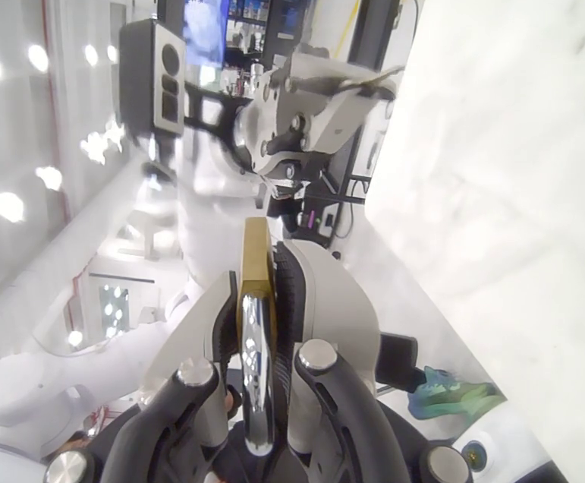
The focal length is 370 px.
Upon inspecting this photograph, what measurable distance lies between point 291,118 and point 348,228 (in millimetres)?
2491

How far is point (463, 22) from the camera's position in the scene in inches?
15.75

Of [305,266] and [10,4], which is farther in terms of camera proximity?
[10,4]

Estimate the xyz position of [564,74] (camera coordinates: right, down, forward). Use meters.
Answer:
(0.188, -0.116, 0.267)

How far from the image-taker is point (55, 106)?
196.86 inches

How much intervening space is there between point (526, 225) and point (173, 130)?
26.5cm

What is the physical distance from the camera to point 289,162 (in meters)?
0.26

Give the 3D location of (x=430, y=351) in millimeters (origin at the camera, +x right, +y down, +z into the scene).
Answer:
(511, 408, 1353)

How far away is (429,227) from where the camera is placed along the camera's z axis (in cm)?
41.3

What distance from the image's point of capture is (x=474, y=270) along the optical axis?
330 millimetres

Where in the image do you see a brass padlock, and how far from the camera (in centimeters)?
[254,257], 11.8 centimeters

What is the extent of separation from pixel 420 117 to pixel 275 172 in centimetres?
26.6

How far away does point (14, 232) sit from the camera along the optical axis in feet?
14.87

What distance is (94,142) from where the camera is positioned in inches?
222.74

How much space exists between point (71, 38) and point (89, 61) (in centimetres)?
42.1

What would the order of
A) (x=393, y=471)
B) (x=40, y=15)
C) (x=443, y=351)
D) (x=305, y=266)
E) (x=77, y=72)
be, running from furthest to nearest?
(x=77, y=72), (x=40, y=15), (x=443, y=351), (x=305, y=266), (x=393, y=471)

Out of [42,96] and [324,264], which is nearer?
[324,264]

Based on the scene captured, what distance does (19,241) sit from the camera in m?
4.62
